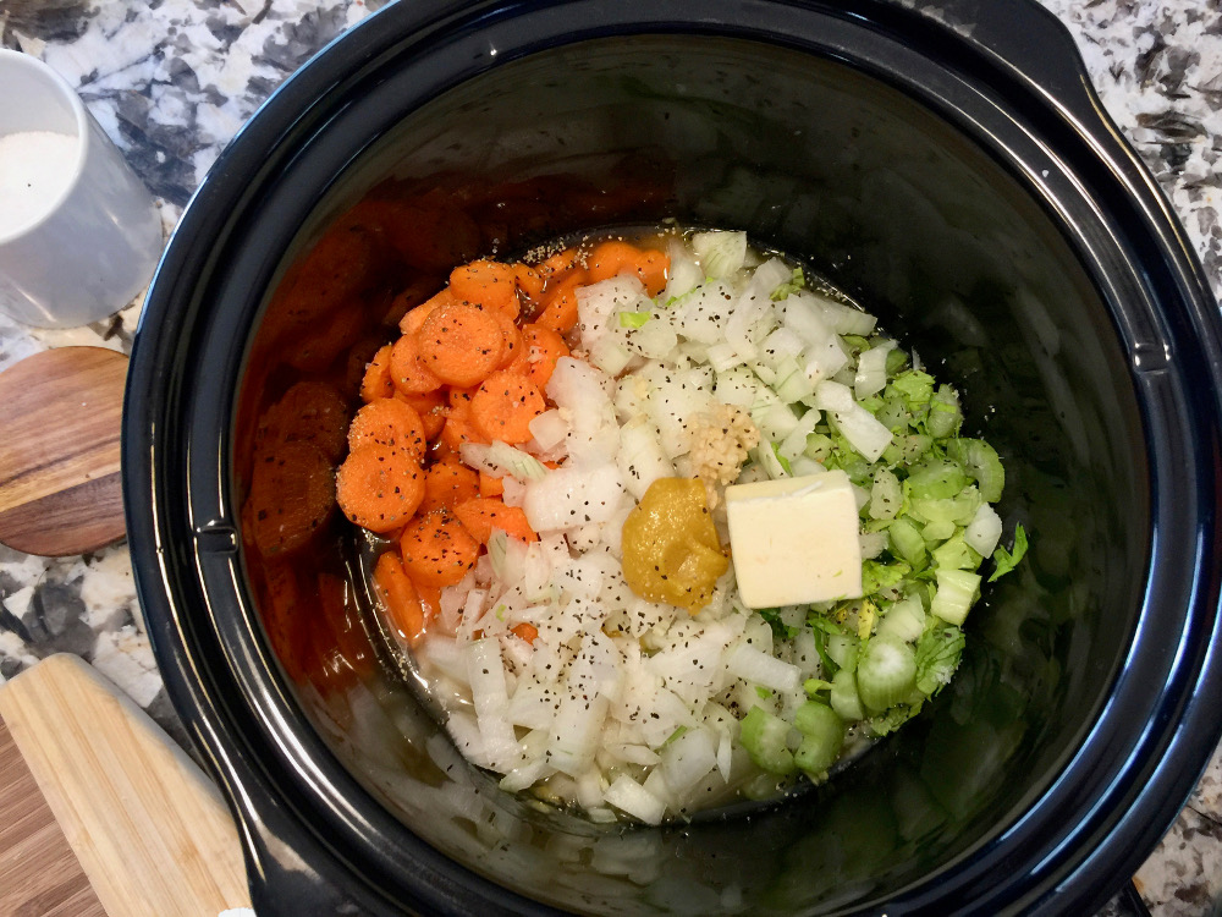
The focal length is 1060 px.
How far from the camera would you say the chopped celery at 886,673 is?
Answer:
11.6 inches
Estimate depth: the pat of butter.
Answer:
11.4 inches
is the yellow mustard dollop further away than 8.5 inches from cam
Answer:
yes
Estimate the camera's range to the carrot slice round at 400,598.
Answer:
12.9 inches
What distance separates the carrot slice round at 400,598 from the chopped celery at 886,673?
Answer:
5.8 inches
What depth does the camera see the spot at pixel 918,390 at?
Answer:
12.7 inches
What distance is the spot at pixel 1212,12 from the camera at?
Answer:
13.0 inches
